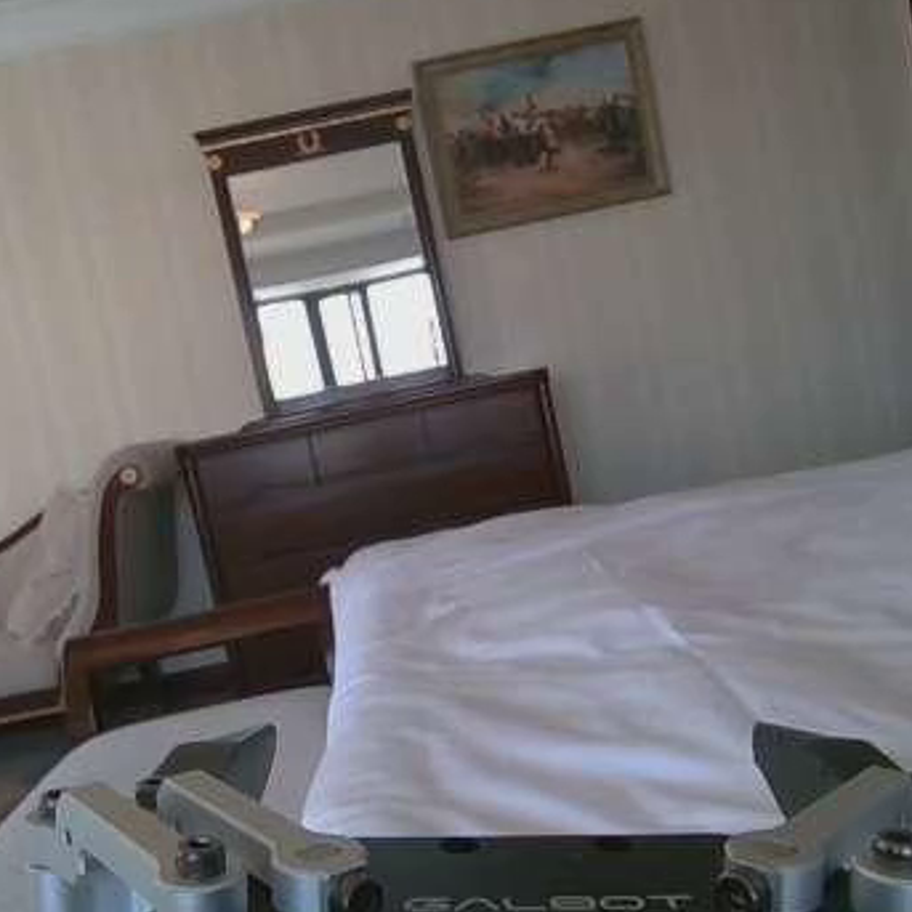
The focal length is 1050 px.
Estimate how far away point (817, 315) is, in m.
3.752
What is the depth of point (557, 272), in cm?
367.9
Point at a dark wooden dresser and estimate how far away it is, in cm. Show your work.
Position in the image: (291, 493)
Endpoints: (197, 524), (558, 444)
Size in pixels = √((558 - 197)² + (524 - 444)²) = 370 px
Physical size ≈ 112.9 cm
Depth = focal length × physical size / size in pixels = 1050 × 112.9 / 370 = 320.4 cm
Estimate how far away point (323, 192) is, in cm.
356.4
